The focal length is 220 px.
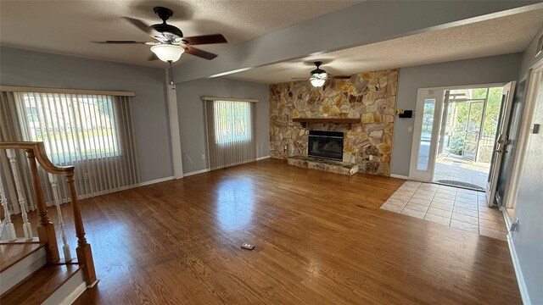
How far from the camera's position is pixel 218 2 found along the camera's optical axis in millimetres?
2016

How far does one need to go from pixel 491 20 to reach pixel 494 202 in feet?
9.18

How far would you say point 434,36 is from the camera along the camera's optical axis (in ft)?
9.10

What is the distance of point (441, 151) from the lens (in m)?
6.84

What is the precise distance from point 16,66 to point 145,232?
10.5 feet

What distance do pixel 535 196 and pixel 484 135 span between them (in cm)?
609

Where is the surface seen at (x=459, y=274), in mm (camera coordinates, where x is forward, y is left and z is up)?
(2059, -1763, -1150)

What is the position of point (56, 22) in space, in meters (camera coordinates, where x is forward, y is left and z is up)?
(2.39, 2.34, 1.42)

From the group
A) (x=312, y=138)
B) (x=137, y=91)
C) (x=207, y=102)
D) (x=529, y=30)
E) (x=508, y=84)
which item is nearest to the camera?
(x=529, y=30)

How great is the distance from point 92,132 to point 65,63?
1.17m

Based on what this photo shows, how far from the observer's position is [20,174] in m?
3.39

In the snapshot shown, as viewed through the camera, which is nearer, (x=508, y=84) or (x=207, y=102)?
(x=508, y=84)

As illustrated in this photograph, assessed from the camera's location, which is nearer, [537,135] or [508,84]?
[537,135]

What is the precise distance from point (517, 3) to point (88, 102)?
5436mm

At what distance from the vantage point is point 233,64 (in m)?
3.31

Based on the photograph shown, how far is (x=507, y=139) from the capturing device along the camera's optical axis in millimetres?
3375

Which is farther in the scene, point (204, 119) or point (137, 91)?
point (204, 119)

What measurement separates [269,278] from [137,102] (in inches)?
167

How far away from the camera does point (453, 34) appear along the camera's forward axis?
2.73 m

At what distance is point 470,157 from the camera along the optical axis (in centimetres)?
681

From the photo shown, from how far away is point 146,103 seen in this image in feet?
15.1

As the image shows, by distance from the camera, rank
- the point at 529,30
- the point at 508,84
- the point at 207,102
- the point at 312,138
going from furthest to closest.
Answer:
1. the point at 312,138
2. the point at 207,102
3. the point at 508,84
4. the point at 529,30

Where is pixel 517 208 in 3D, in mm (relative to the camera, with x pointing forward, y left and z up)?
(2459, -2753, -632)
